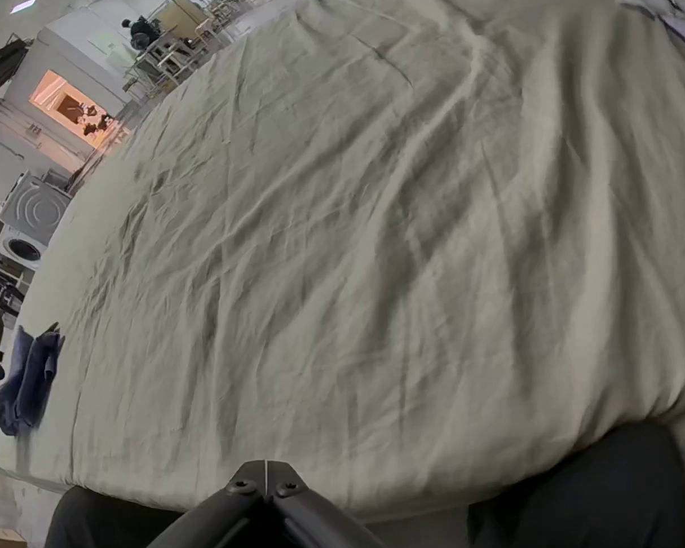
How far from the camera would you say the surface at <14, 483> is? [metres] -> 1.040 metres from the camera.
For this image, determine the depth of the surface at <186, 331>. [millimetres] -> Roughly 220 millimetres.
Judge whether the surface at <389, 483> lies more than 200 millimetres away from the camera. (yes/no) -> No.
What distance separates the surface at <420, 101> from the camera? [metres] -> It's about 0.235 metres away.
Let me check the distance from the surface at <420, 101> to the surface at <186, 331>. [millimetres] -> About 259 millimetres, straight-line.
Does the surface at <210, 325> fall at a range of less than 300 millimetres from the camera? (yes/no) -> Yes.
